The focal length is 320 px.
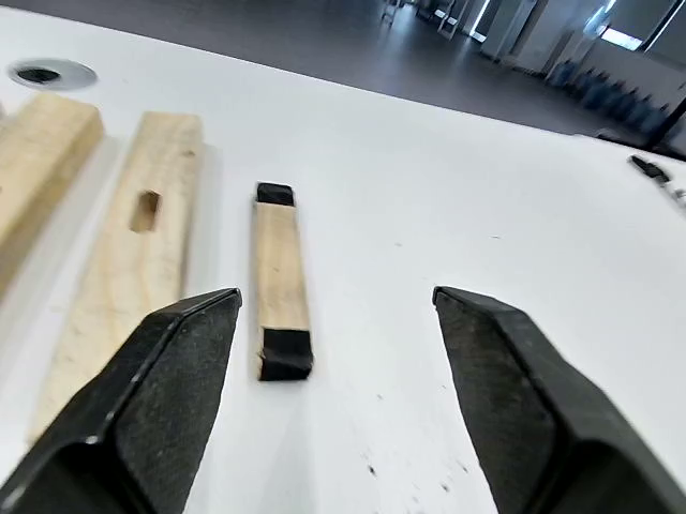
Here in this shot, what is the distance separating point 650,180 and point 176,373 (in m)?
0.659

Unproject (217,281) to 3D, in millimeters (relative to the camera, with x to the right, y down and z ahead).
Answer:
(-70, 2, 185)

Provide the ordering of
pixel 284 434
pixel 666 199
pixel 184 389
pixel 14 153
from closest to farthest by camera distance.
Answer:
pixel 184 389
pixel 284 434
pixel 14 153
pixel 666 199

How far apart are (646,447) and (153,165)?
10.05 inches

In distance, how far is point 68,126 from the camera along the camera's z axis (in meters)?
0.218

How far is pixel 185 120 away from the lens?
0.849ft

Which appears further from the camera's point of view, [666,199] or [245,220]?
[666,199]

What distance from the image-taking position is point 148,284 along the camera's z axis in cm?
15.4

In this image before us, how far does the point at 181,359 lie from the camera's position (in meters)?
0.068

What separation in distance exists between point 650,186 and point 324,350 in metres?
0.558

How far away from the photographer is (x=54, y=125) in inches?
8.49

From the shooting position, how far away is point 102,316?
139 mm

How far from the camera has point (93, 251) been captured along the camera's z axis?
0.528ft

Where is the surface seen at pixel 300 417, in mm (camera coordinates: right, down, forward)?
(-18, 63, 146)

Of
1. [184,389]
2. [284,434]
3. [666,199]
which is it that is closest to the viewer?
[184,389]

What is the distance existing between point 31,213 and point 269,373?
149mm

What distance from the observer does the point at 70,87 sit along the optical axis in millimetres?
292

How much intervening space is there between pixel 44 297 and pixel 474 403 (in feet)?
0.618

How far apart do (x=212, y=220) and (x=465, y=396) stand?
0.192m

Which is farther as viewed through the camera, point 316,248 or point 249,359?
point 316,248

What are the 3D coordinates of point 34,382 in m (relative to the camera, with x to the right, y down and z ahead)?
(-0.122, 0.042, 0.129)

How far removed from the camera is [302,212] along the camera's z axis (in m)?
0.247

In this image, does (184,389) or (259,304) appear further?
(259,304)
